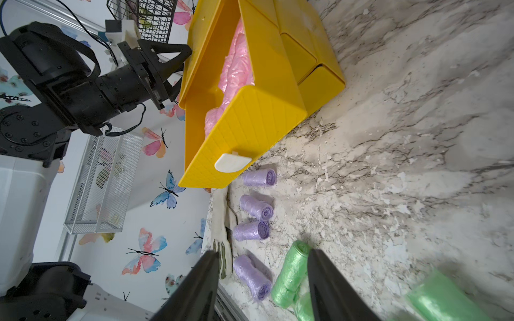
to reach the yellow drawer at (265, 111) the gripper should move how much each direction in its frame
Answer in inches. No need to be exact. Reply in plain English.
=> Head 0 inches right, 2 inches up and 3 inches forward.
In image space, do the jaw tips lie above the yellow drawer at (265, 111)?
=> No.
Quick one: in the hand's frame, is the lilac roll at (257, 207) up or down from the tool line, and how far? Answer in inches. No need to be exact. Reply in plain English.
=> In the gripper's frame, the vertical correction needed to align with the lilac roll at (257, 207) is 7 inches down.
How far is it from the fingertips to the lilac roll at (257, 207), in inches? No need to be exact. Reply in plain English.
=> 12 inches.
